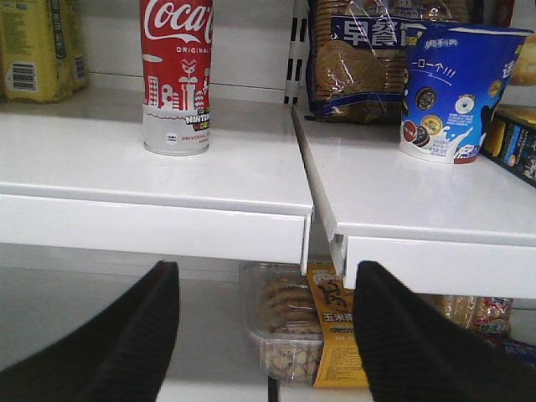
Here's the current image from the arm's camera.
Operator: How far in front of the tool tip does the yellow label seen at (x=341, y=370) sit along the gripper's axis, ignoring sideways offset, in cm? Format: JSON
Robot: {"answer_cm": 26.0}
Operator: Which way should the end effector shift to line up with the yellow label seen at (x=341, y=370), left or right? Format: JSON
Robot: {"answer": "right"}
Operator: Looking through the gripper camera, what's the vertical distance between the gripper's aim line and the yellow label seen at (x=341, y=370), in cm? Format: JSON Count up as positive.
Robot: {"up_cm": -28.7}
